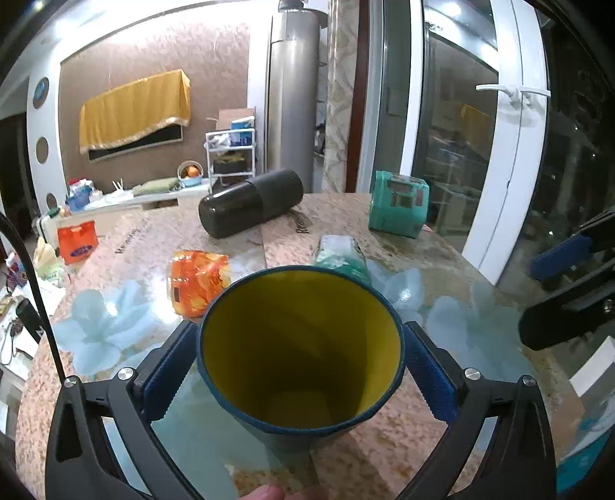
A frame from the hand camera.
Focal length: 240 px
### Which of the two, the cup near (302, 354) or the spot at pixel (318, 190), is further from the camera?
The spot at pixel (318, 190), it's more distant.

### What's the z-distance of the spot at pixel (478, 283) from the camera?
That's 28.4 centimeters.

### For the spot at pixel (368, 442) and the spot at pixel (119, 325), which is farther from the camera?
That would be the spot at pixel (119, 325).

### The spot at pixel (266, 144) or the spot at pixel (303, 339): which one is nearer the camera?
It's the spot at pixel (303, 339).

